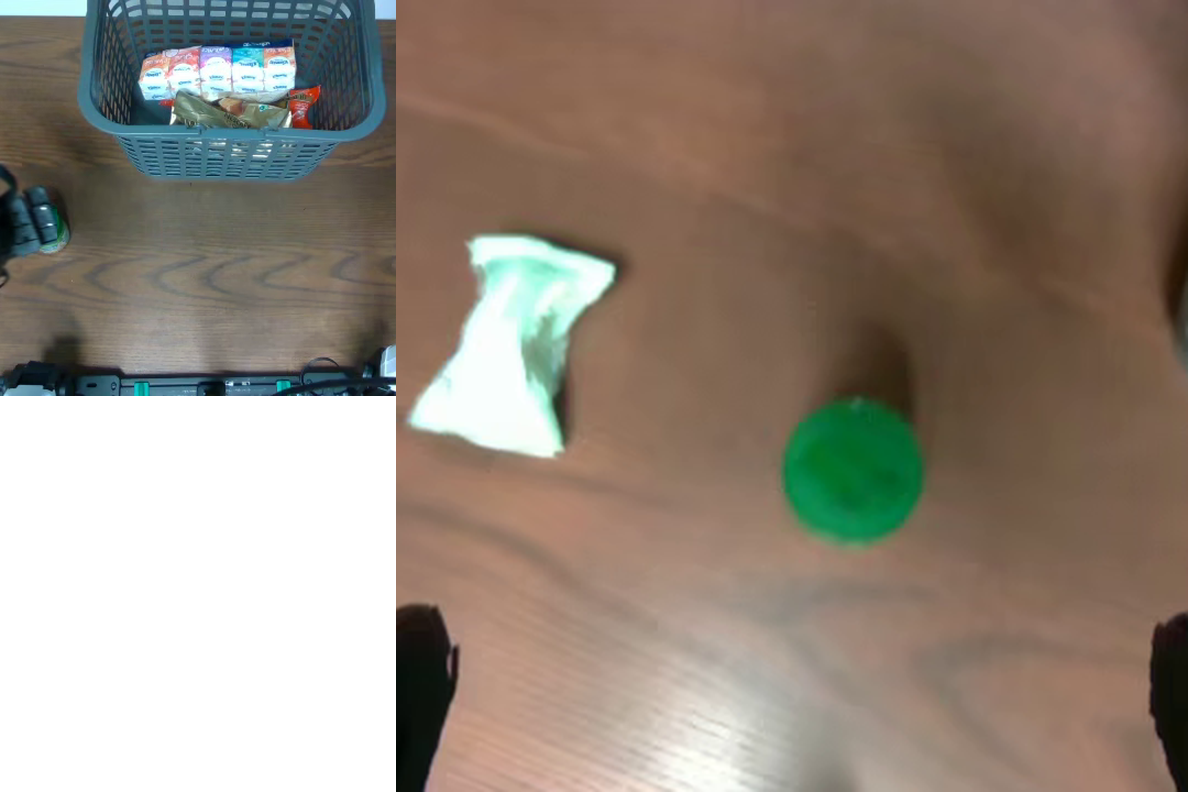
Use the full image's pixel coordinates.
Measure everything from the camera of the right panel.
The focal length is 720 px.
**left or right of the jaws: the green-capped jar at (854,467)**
Right

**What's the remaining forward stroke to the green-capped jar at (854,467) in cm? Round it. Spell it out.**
Twenty centimetres

